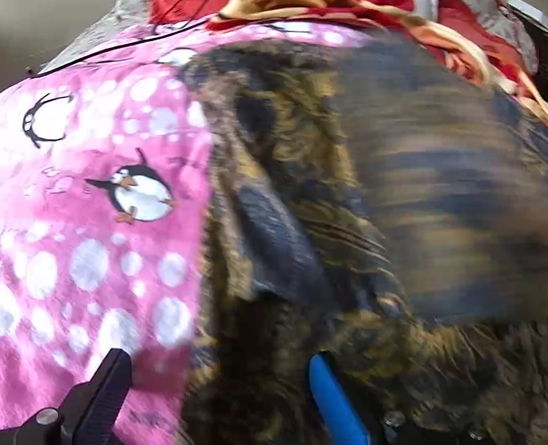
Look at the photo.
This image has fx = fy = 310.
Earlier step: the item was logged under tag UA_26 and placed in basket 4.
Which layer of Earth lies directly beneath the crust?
The mantle
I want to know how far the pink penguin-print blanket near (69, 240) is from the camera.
approx. 124 mm
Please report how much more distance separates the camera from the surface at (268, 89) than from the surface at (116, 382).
approx. 73 mm
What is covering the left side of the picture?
It is a pink fabric printed with penguins and pale dots.
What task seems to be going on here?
Handling or folding patterned cloth
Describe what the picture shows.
A gripper's two fingers reach in from the bottom edge over layered fabrics, with part of the scene blurred by motion.
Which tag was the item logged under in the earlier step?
The item was logged under tag UA_26.
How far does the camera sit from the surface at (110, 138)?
approx. 175 mm
